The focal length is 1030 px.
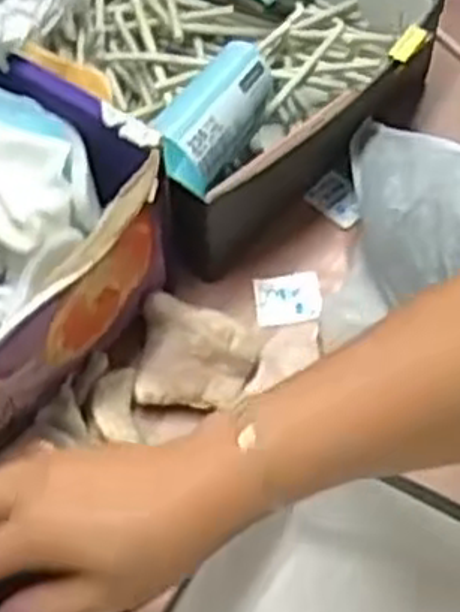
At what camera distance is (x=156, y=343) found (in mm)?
666

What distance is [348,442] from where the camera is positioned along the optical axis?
443 mm

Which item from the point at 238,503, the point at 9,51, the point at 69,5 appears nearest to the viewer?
the point at 238,503

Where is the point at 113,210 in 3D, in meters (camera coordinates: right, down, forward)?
(-0.066, -0.054, 0.579)

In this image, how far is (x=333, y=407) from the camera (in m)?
0.45

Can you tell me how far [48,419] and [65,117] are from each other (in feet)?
0.59

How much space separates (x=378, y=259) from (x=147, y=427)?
0.596 ft

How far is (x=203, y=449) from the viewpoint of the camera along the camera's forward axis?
466 mm

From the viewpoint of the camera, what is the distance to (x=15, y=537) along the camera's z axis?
458 millimetres

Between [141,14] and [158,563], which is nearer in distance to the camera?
[158,563]

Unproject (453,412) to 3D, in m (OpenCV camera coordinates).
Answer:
(0.092, 0.043, 0.430)

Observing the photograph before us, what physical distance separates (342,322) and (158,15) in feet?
0.87

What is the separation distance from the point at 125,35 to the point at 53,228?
22.8cm

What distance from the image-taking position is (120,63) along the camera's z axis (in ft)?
2.39

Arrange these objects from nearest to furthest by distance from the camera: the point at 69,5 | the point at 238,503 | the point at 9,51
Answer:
the point at 238,503, the point at 9,51, the point at 69,5

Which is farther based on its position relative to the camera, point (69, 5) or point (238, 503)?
point (69, 5)

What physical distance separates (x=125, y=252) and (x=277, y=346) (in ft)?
0.44

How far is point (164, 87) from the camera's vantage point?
0.73 metres

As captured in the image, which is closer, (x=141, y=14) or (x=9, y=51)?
(x=9, y=51)

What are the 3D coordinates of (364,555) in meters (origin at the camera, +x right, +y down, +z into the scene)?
(0.078, 0.143, 0.609)

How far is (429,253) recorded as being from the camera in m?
0.64

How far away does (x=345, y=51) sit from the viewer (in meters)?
0.76

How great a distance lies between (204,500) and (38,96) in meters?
0.27
